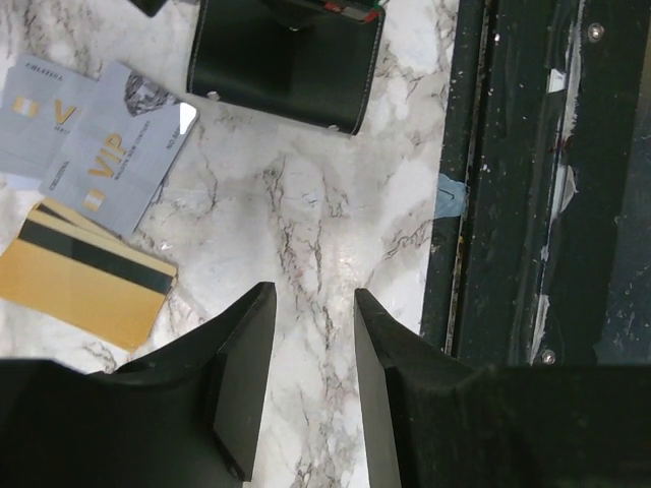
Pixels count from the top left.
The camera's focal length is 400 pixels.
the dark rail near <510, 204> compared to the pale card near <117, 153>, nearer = pale card
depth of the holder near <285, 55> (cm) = 23
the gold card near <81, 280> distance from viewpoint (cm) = 23
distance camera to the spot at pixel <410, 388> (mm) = 56
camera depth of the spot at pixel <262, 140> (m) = 0.25
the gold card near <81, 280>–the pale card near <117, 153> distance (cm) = 8
